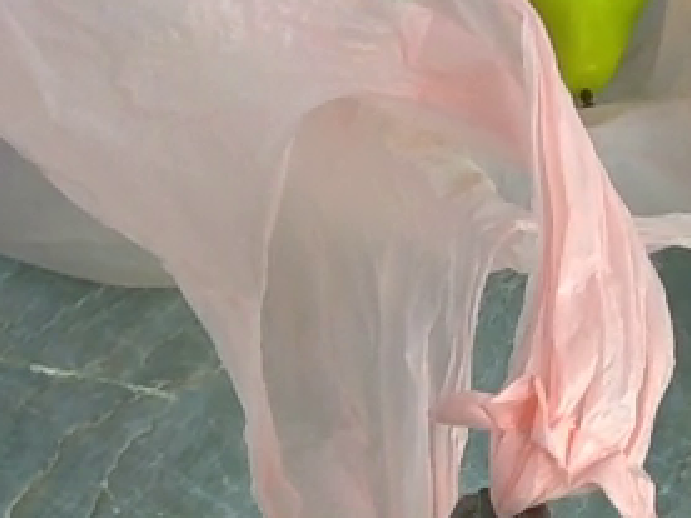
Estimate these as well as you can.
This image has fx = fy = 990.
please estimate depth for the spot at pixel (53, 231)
36.2 centimetres or so.
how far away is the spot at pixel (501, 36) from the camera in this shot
I'd say 16.1 centimetres.
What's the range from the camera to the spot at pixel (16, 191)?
I'd say 35.5 centimetres.
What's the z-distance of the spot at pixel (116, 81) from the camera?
21.2 centimetres from the camera.
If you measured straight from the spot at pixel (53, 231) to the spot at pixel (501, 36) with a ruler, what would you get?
I get 23.7 centimetres.
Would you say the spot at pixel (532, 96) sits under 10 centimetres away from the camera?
no
